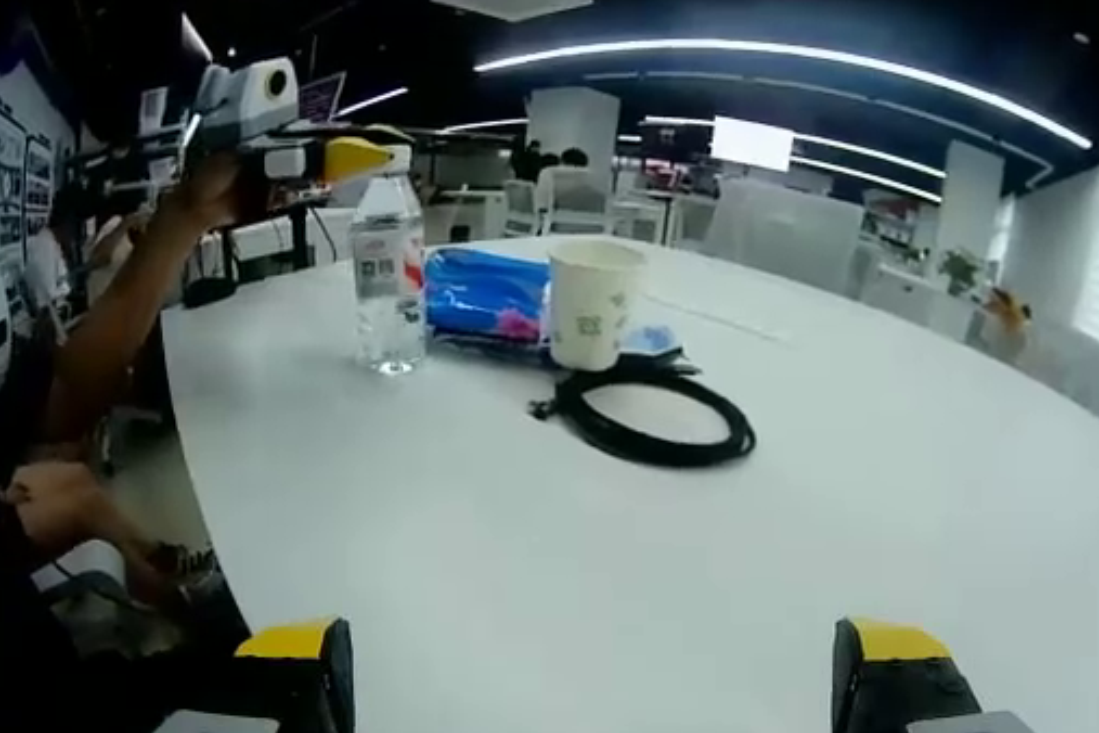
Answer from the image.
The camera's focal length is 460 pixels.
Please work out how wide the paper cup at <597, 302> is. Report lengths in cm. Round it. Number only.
6
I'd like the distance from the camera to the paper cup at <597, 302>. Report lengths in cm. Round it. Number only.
31
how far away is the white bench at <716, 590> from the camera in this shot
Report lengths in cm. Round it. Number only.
19
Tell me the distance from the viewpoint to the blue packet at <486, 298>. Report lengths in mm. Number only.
381
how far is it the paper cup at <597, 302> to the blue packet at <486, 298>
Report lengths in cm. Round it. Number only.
12
